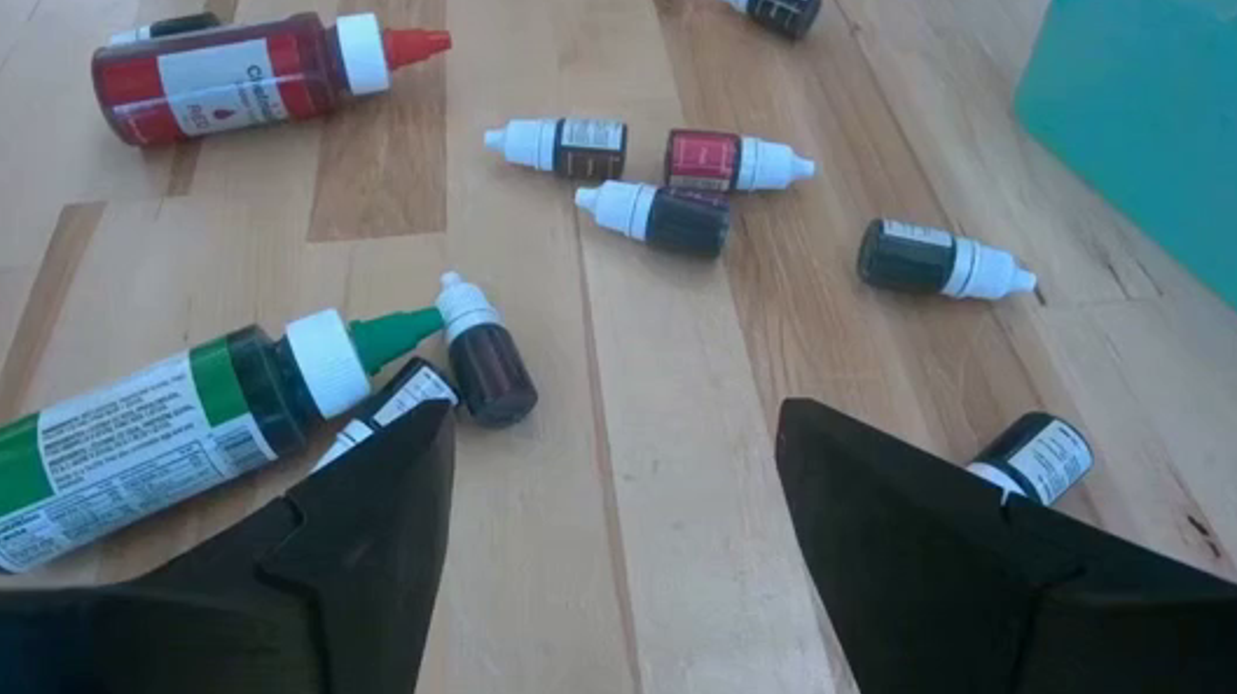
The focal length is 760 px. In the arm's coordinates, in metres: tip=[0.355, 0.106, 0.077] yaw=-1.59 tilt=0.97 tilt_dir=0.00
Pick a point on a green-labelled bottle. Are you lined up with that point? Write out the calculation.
Green-labelled bottle: pixel (92, 463)
Spot straight below the gripper: (593, 591)
Gap right in the picture ≈ -0.116 m
Gap up in the picture ≈ 0.021 m
Picture right, in the arm's axes = (cos(yaw), sin(yaw)) = (cos(-1.59), sin(-1.59)) = (-0.019, -1.000)
Picture up, in the arm's axes = (-sin(yaw), cos(yaw)) = (1.000, -0.019)
Move = gap right × picture right + gap up × picture up = -0.116 × (-0.019, -1.000) + 0.021 × (1.000, -0.019) = (0.023, 0.116) m
Goal = tip + move = (0.355, 0.106) + (0.023, 0.116) = (0.378, 0.222) m
Length of the move = √(0.023² + 0.116²) = 0.118 m
Lined up (within 0.02 m)? 0.118 ≥ 0.02, so no
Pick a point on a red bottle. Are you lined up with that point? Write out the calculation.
Red bottle: pixel (197, 82)
Spot straight below the gripper: (593, 591)
Gap right in the picture ≈ -0.131 m
Gap up in the picture ≈ 0.159 m
Picture right, in the arm's axes = (cos(yaw), sin(yaw)) = (cos(-1.59), sin(-1.59)) = (-0.019, -1.000)
Picture up, in the arm's axes = (-sin(yaw), cos(yaw)) = (1.000, -0.019)
Move = gap right × picture right + gap up × picture up = -0.131 × (-0.019, -1.000) + 0.159 × (1.000, -0.019) = (0.161, 0.128) m
Goal = tip + move = (0.355, 0.106) + (0.161, 0.128) = (0.516, 0.234) m
Length of the move = √(0.161² + 0.128²) = 0.206 m
Lined up (within 0.02 m)? 0.206 ≥ 0.02, so no
